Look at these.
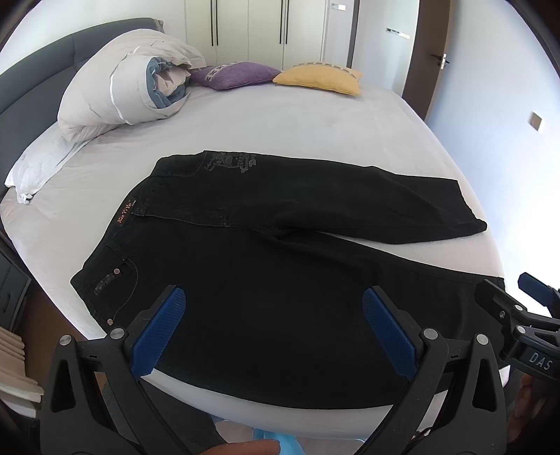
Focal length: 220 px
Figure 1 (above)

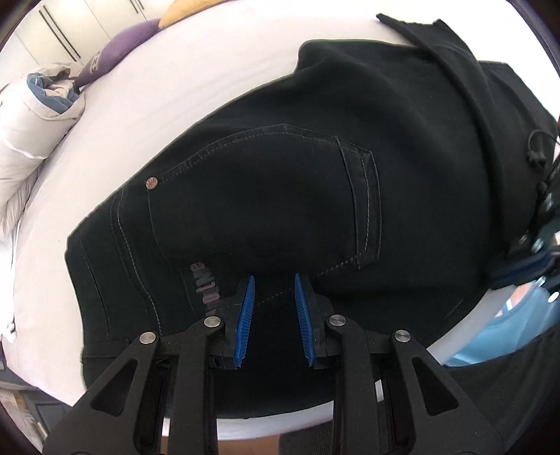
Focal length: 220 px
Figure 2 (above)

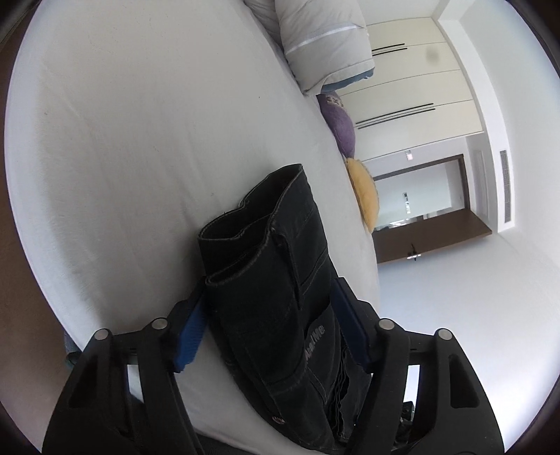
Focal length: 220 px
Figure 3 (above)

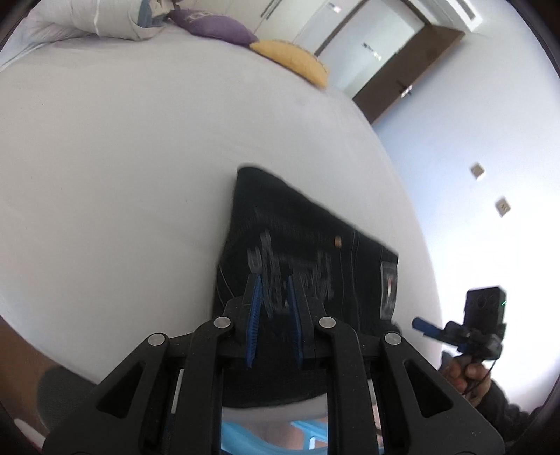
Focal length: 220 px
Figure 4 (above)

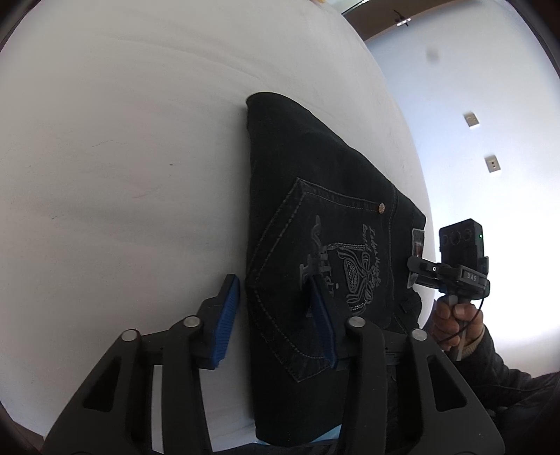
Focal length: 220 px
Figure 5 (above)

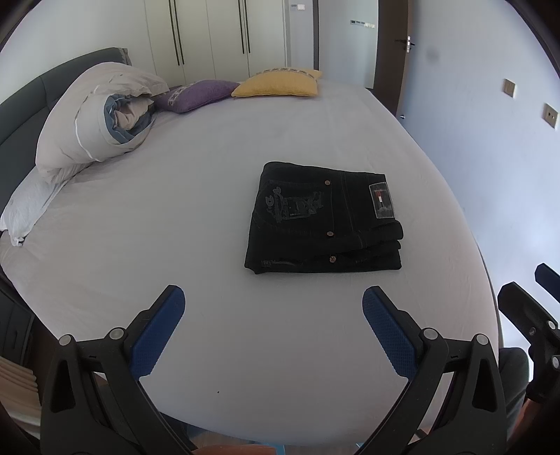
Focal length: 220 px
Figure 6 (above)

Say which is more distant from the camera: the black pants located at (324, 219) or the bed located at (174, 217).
The bed is the farther one.

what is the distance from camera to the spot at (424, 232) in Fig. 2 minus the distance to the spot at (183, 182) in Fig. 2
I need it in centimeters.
-2.5 centimeters.

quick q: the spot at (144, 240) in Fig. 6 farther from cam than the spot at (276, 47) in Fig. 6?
No.

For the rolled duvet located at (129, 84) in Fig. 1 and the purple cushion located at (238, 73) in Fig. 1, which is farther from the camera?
The purple cushion is the more distant one.

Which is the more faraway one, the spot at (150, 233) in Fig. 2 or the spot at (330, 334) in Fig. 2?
The spot at (150, 233) in Fig. 2 is further away.

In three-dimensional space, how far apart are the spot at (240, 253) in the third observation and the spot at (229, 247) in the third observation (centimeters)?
Around 0.7 centimeters.

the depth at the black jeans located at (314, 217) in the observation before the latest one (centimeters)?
The black jeans located at (314, 217) in the observation before the latest one sits about 14.0 centimeters away.

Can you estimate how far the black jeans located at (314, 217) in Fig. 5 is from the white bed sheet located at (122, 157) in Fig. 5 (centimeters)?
~12.3 centimeters

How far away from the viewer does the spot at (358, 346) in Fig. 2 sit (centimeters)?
I'd estimate 6.5 centimeters.

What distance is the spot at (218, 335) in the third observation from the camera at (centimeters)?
Its depth is about 11.9 centimeters.

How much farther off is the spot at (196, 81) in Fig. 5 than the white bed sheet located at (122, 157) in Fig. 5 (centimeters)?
The spot at (196, 81) in Fig. 5 is farther by 3.5 centimeters.

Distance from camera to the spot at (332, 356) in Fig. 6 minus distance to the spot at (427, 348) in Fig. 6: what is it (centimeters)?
By about 19.4 centimeters.

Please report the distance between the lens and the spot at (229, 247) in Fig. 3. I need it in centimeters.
Depth: 11.7 centimeters.

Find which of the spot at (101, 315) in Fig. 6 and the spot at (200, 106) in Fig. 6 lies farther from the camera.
The spot at (200, 106) in Fig. 6 lies farther out.

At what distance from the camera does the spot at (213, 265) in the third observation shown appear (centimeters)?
That's 11.9 centimeters.

